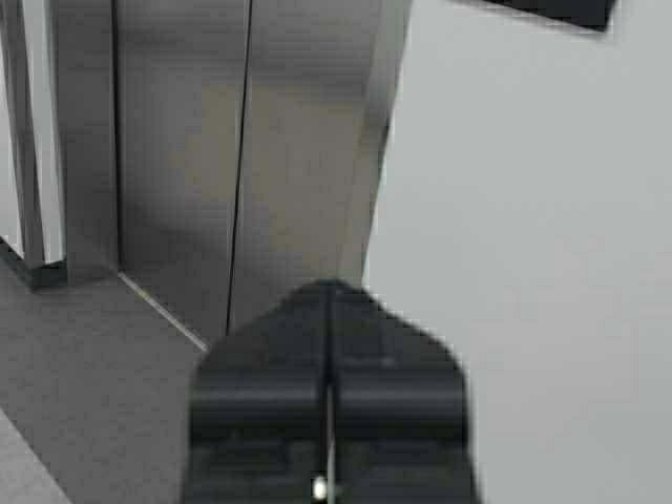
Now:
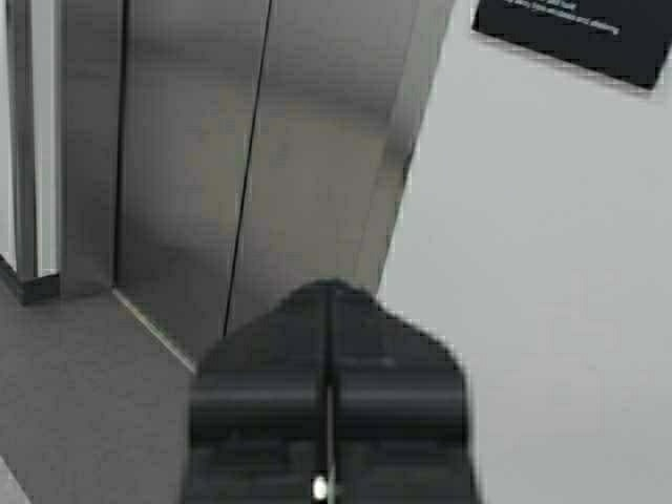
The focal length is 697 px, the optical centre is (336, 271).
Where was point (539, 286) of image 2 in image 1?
[511, 236]
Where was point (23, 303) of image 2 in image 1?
[32, 289]
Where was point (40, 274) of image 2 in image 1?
[48, 260]
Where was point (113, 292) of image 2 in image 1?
[120, 275]
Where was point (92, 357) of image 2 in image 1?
[103, 340]
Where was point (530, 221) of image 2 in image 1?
[500, 175]
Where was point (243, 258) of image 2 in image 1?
[241, 236]
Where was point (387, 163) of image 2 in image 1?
[367, 130]
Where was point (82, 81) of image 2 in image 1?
[77, 72]
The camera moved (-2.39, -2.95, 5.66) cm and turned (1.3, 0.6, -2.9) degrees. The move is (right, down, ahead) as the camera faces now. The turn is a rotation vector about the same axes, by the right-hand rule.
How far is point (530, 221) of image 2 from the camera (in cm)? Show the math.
In image 1: (500, 175)
Lens distortion: small
Without the rotation = (500, 175) rotated by (-1.3, -0.6, 2.9) degrees = (496, 199)
Shift in x = 496 − 530 = -34 px
Pixels from centre = 496 − 336 = 160 px
Depth = (focal length × move right − pixels from centre × move ahead) / shift = (697 × (-2.39) − 160 × 5.66) / (-34) = (-1665.83 − 905.6) / (-34) = -2571.43 / (-34) = 75.6 cm
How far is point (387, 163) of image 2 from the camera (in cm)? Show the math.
In image 1: (367, 130)
Lens distortion: small
Without the rotation = (367, 130) rotated by (-1.3, -0.6, 2.9) degrees = (366, 148)
Shift in x = 366 − 387 = -21 px
Pixels from centre = 366 − 336 = 30 px
Depth = (focal length × move right − pixels from centre × move ahead) / shift = (697 × (-2.39) − 30 × 5.66) / (-21) = (-1665.83 − 169.8) / (-21) = -1835.63 / (-21) = 87.4 cm
